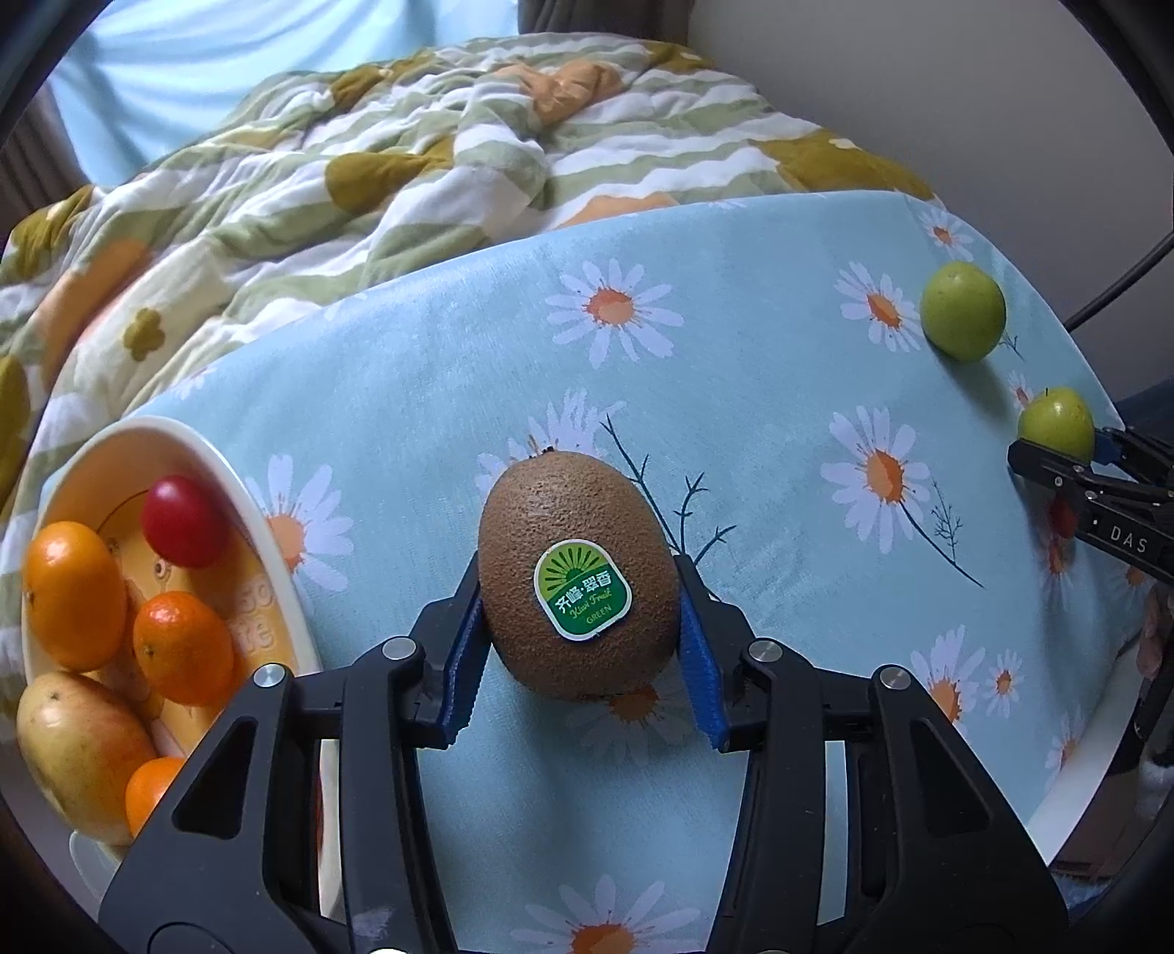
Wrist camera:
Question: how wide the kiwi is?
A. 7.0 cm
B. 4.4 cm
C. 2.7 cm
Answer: B. 4.4 cm

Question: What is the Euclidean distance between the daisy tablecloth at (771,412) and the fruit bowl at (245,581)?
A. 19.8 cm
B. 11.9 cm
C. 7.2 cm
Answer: A. 19.8 cm

